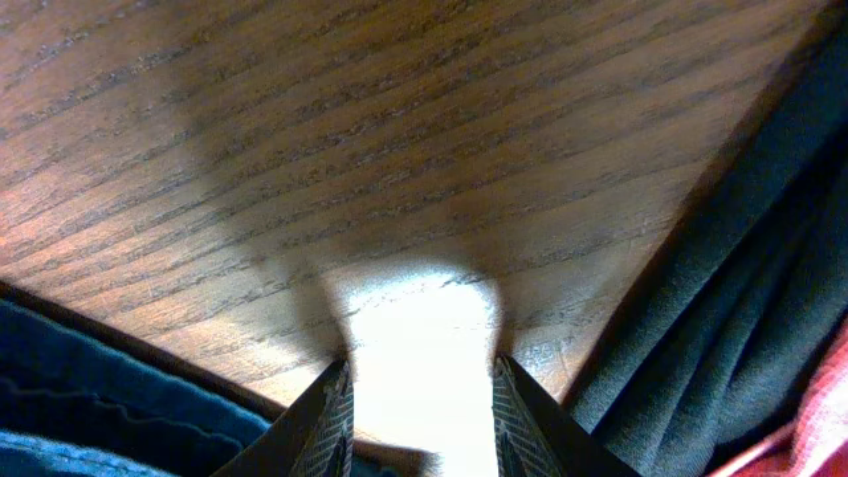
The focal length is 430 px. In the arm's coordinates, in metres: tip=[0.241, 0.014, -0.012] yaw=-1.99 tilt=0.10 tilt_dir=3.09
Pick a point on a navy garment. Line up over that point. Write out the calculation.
Navy garment: at (705, 363)
Spot straight below the gripper: (418, 378)
Gap right in the picture ≈ 0.054 m
Gap up in the picture ≈ 0.017 m
Picture right, in the arm's axes = (cos(yaw), sin(yaw)) = (cos(-1.99), sin(-1.99)) = (-0.407, -0.913)
Picture up, in the arm's axes = (-sin(yaw), cos(yaw)) = (0.913, -0.407)
Move = gap right × picture right + gap up × picture up = 0.054 × (-0.407, -0.913) + 0.017 × (0.913, -0.407) = (-0.006, -0.056) m
Goal = tip + move = (0.241, 0.014) + (-0.006, -0.056) = (0.235, -0.042) m
Length of the move = √((-0.006)² + (-0.056)²) = 0.056 m
Lined up already (within 0.02 m)? 0.056 ≥ 0.02, so no
